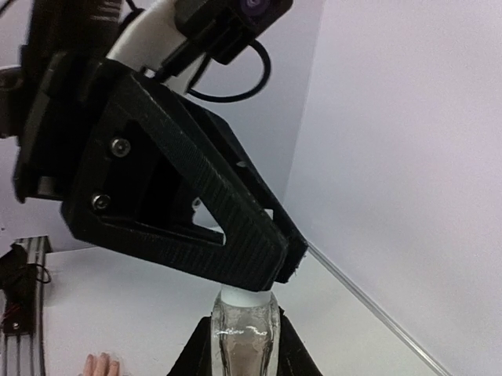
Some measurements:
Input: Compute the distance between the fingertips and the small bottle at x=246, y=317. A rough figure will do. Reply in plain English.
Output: I'd put it at 22 mm.
